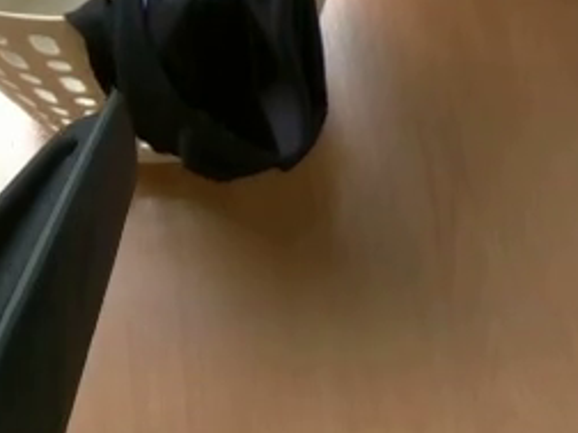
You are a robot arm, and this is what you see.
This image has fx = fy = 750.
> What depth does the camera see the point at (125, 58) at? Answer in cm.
Maybe 46.6 cm.
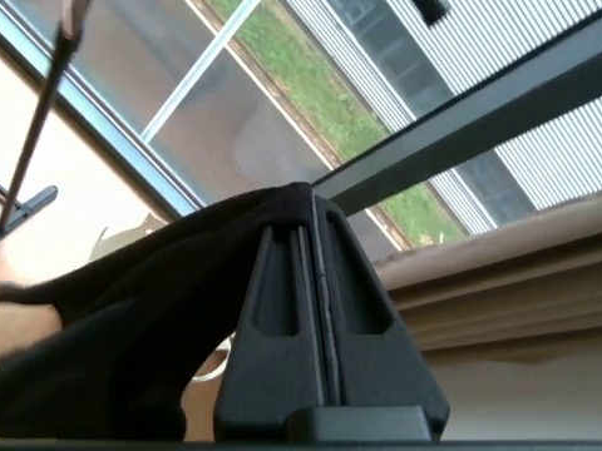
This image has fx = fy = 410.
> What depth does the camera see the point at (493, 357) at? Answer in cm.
Maybe 95.6 cm.
